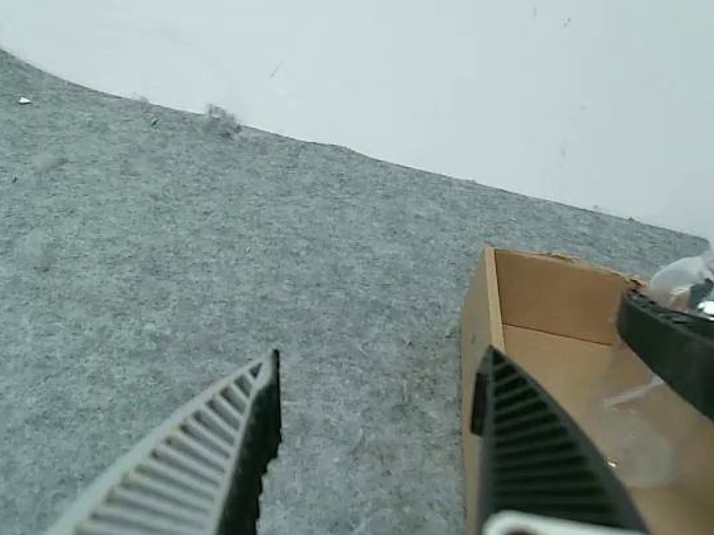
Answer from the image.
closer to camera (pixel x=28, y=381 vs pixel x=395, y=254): Pixel x=28, y=381
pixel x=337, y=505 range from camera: 22.2 cm
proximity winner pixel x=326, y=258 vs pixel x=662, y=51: Pixel x=326, y=258
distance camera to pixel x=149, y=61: 49.2 cm
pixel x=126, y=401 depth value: 24.3 cm
